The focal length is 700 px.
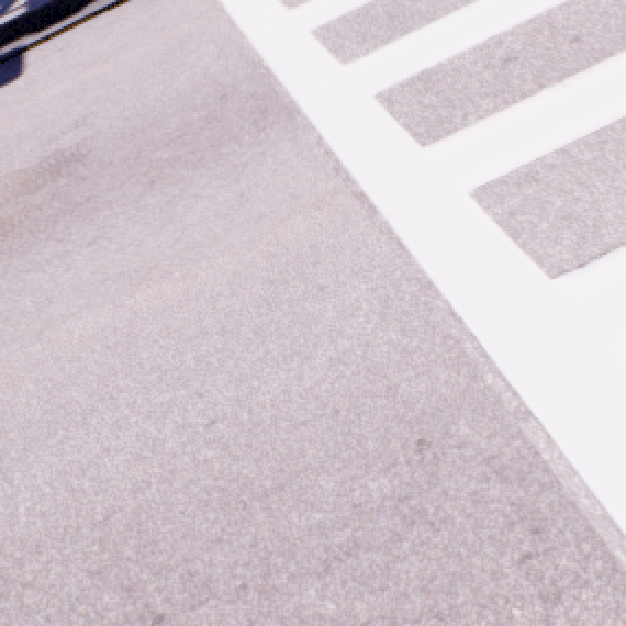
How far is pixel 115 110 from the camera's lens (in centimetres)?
616

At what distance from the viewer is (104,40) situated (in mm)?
7447

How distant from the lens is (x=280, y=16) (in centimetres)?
641

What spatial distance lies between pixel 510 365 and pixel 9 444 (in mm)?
2622

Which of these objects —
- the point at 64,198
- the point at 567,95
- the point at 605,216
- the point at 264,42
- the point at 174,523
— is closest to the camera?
the point at 174,523

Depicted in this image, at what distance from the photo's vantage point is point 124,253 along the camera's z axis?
4614 mm

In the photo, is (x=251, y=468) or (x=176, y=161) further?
(x=176, y=161)

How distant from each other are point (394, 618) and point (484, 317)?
144cm

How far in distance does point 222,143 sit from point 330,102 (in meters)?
0.84

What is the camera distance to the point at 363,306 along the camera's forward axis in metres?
3.63

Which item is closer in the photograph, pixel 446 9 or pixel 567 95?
pixel 567 95

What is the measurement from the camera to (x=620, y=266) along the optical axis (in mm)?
3311

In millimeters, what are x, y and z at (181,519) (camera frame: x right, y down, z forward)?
(-592, 916, 3074)

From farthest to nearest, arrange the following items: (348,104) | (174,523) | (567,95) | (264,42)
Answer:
(264,42) → (348,104) → (567,95) → (174,523)

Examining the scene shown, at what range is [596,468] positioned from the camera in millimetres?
2693

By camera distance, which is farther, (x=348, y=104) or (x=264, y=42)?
(x=264, y=42)

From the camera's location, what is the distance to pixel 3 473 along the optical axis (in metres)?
3.59

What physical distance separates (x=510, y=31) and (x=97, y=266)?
3.26 meters

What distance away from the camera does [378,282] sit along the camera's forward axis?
3711 mm

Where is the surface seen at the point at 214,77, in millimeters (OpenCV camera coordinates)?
(-859, -2002, 5980)

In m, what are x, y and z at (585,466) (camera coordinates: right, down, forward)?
(1.02, 0.58, 2.71)

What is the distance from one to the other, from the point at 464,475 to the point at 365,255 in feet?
4.79

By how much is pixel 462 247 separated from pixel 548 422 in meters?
1.15
